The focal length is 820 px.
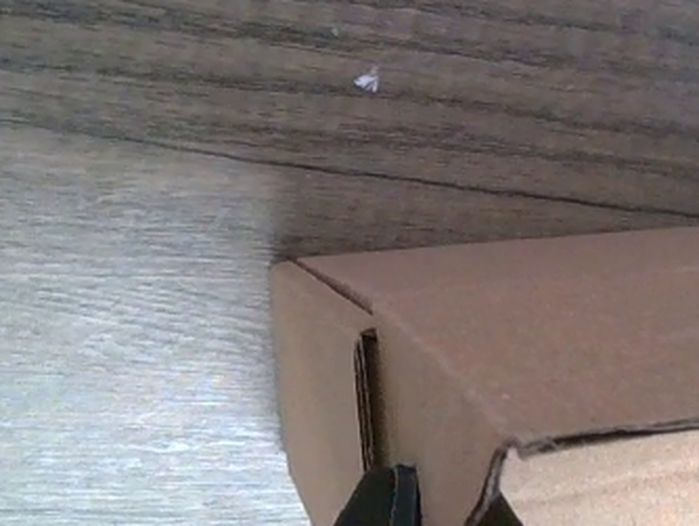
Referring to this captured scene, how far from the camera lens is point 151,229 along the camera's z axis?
187 millimetres

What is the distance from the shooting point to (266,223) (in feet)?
0.629

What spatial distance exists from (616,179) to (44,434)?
15.1 centimetres

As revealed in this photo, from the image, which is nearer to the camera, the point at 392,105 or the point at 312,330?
the point at 312,330

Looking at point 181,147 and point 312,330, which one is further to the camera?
point 181,147

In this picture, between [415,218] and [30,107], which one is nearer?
[30,107]

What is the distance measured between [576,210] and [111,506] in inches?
5.25

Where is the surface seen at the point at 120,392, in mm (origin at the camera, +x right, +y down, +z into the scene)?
(-52, 29, 193)

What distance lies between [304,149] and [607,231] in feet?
0.273

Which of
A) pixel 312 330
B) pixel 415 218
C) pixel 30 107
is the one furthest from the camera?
pixel 415 218

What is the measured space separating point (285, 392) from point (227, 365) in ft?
0.055

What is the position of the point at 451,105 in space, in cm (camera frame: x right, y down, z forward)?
(2.5, -3.8, 19.5)

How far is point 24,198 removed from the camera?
18.0 cm

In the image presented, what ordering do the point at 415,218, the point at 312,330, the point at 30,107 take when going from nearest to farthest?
the point at 312,330 → the point at 30,107 → the point at 415,218

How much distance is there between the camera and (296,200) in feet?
0.630

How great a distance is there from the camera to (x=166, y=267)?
0.621 ft

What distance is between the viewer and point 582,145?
0.672ft

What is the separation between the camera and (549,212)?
0.678ft

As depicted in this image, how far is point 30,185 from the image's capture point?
7.06 inches

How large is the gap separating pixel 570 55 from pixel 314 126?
67mm

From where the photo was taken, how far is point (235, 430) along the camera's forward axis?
0.201 metres

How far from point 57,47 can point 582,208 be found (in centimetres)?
13.0

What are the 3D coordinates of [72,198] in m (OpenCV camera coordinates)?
(-0.059, -0.014, 0.182)
